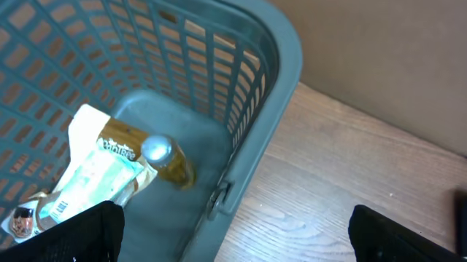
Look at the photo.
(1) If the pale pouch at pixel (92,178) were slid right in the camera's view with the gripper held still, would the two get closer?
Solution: Yes.
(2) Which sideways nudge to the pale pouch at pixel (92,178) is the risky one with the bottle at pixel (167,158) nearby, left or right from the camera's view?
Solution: Right.
